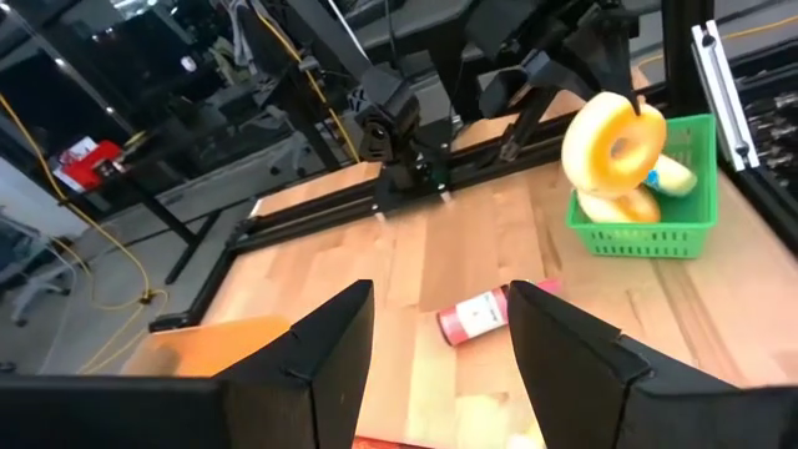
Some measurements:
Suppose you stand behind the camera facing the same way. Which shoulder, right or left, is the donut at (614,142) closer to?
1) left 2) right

2)

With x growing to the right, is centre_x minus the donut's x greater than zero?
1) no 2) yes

1)

